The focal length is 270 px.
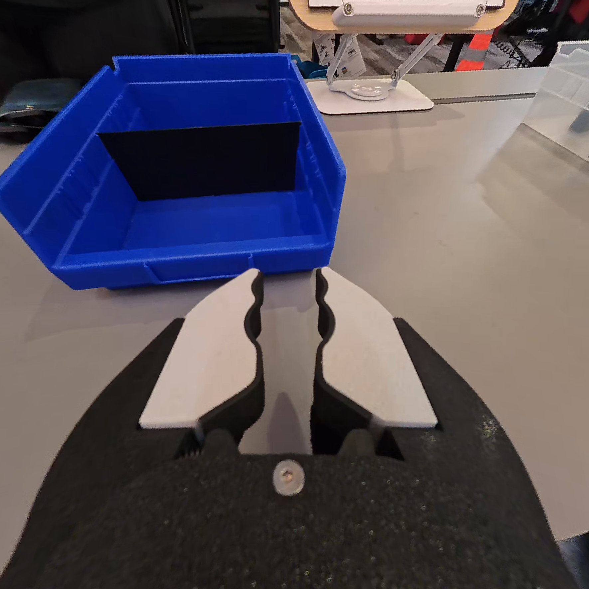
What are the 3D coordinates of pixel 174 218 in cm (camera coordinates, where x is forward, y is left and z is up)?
(29.6, 13.4, 8.5)

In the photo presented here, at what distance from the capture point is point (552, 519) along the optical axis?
15.2cm

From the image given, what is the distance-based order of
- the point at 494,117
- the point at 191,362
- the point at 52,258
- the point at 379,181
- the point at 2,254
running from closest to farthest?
the point at 191,362
the point at 52,258
the point at 2,254
the point at 379,181
the point at 494,117

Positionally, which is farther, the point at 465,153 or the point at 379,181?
the point at 465,153

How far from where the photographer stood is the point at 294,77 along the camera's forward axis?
300 mm

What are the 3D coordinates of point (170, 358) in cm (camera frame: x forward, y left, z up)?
(7.8, 3.6, -1.8)

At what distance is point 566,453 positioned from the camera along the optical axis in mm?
171

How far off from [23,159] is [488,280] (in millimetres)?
380

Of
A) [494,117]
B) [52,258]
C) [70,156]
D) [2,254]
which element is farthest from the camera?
[494,117]

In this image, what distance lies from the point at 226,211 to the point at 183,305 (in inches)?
5.05

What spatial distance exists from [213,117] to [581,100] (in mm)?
516

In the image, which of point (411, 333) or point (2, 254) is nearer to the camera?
point (411, 333)

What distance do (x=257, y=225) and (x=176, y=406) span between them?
0.819ft

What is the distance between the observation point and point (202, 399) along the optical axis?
67 mm

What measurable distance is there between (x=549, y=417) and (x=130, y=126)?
48.5 centimetres

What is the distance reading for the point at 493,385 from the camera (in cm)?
19.6

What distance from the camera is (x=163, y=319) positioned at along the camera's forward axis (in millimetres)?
222

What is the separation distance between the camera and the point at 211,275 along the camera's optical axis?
21.4cm

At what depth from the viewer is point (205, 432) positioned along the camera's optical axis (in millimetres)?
62

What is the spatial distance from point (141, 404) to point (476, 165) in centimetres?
47.8

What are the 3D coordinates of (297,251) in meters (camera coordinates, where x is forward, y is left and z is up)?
(0.205, -0.002, 0.033)

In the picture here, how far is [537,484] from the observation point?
16.1 cm

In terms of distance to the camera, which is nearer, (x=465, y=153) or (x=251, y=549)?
(x=251, y=549)
